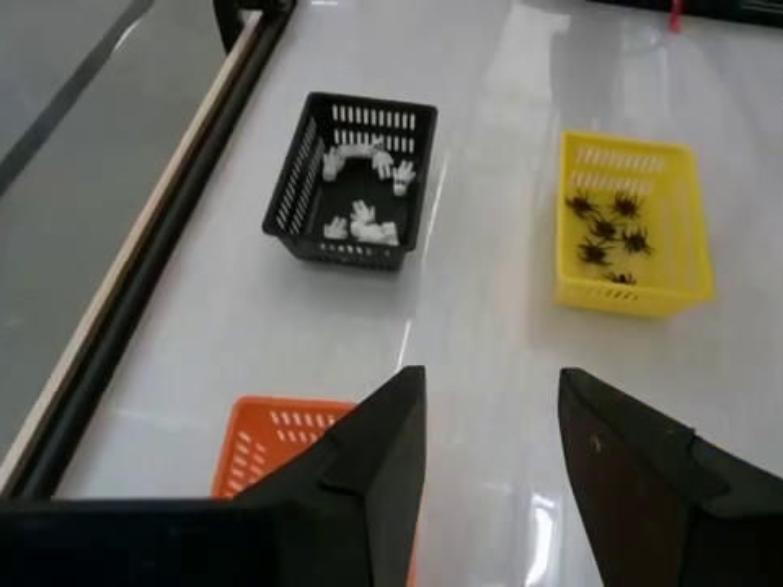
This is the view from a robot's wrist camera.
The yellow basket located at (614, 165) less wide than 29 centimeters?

yes

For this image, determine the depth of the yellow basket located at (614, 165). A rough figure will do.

46 centimeters

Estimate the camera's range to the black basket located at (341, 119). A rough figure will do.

47 centimeters

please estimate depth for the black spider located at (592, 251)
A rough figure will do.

45 centimeters

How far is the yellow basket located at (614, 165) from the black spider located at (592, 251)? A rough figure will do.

8 centimeters

